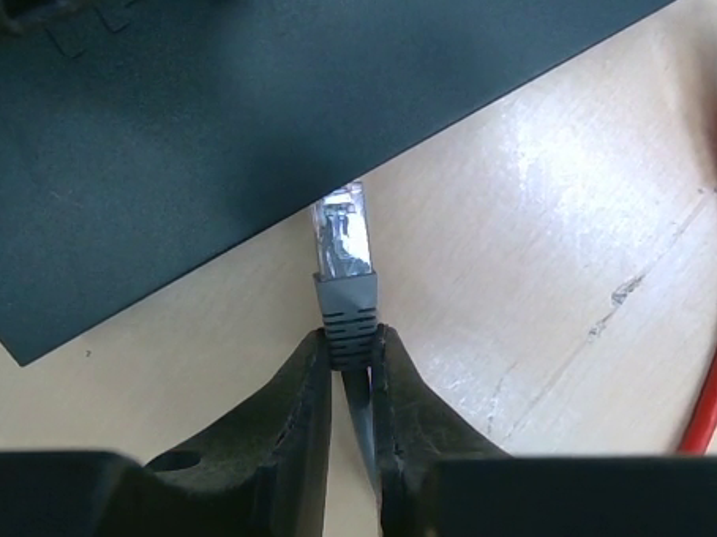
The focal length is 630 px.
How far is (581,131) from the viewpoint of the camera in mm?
144

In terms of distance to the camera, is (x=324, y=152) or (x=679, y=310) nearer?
(x=324, y=152)

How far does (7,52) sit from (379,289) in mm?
90

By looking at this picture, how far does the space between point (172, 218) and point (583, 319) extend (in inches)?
4.05

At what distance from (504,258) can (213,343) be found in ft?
0.242

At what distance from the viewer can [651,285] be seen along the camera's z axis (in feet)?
0.513

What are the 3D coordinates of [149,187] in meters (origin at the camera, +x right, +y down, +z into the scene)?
(-0.039, -0.015, 0.116)

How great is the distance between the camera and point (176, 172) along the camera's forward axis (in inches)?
4.56

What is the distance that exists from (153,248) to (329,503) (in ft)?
0.289

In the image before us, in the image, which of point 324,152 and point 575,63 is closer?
point 324,152

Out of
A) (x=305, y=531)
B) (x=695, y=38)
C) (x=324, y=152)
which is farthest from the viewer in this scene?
(x=695, y=38)

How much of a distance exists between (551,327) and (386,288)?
0.044 m

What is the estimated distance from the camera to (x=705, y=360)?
0.538ft

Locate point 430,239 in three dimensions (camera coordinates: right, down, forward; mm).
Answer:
(17, -7, 149)

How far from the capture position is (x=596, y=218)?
15.0 cm

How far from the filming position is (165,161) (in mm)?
115

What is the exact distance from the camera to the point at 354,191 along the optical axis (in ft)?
0.433

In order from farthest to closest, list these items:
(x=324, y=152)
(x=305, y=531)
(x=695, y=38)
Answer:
(x=695, y=38)
(x=324, y=152)
(x=305, y=531)

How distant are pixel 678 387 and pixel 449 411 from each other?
102mm

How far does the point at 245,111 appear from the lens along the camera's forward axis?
0.371ft

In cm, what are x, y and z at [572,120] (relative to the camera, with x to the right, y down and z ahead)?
(5.0, -3.4, 14.3)

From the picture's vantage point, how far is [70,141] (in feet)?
0.369
